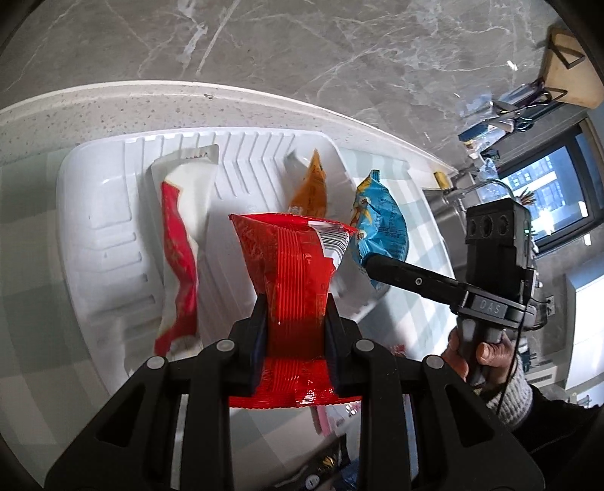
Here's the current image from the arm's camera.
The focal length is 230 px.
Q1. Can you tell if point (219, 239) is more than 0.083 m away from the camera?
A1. yes

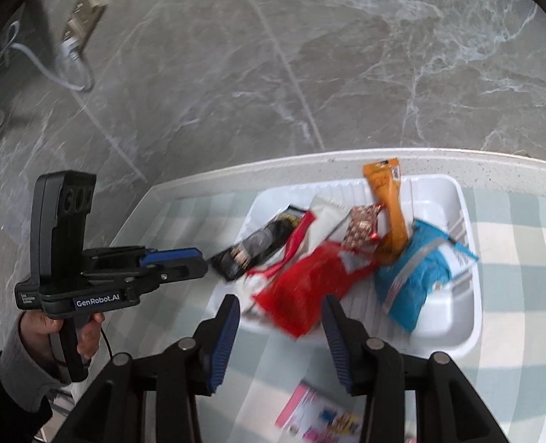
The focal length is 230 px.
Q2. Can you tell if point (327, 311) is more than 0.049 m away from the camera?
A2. yes

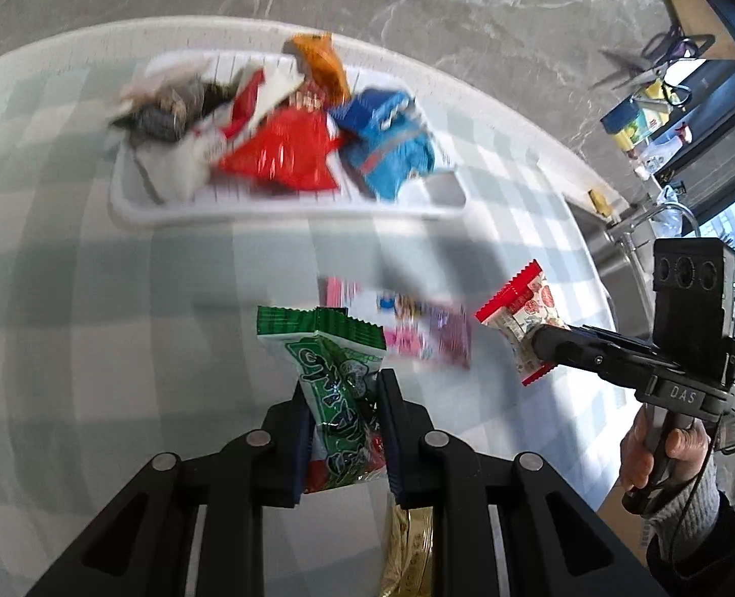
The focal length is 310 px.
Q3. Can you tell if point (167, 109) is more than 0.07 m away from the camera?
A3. yes

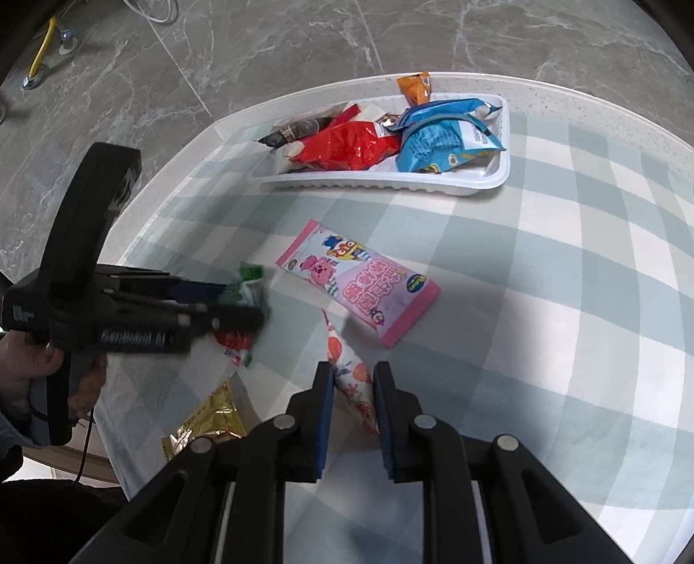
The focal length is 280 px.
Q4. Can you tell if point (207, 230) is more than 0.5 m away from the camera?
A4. no

